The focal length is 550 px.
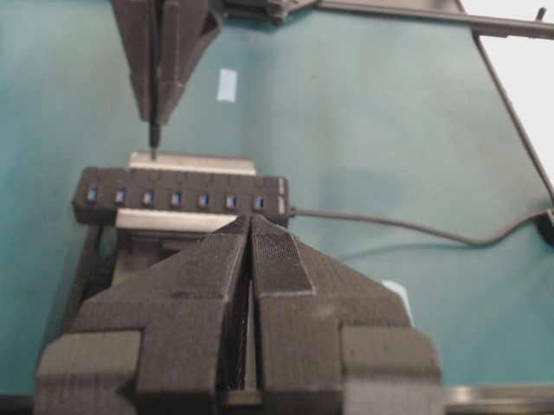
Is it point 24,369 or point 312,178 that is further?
point 312,178

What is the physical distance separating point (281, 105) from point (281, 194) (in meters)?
0.189

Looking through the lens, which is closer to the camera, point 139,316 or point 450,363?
point 139,316

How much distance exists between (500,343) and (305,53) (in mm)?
397

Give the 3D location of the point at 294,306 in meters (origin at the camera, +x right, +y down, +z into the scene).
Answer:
(0.004, 0.016, 0.084)

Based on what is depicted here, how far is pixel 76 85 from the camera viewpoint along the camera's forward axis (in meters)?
0.572

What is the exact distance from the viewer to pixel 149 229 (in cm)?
38.7

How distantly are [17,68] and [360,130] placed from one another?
1.206 ft

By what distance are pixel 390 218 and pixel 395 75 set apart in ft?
0.748

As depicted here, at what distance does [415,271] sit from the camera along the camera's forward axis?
0.448 m

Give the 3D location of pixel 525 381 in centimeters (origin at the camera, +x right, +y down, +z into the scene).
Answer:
(18.5, 12.7, 39.1)

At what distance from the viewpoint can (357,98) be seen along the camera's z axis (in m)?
0.606

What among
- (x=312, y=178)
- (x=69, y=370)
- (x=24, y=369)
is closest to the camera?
(x=69, y=370)

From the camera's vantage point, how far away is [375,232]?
473 millimetres

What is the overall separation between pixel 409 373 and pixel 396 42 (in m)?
0.678

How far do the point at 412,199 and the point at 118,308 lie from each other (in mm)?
450

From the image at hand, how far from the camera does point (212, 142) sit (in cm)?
53.3

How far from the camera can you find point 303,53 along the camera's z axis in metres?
0.656

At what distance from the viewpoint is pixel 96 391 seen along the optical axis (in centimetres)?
7.2

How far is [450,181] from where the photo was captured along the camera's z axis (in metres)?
0.527

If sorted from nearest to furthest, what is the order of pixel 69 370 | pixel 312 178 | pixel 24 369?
pixel 69 370
pixel 24 369
pixel 312 178

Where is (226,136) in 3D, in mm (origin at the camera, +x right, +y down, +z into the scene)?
(-40, -67, 541)
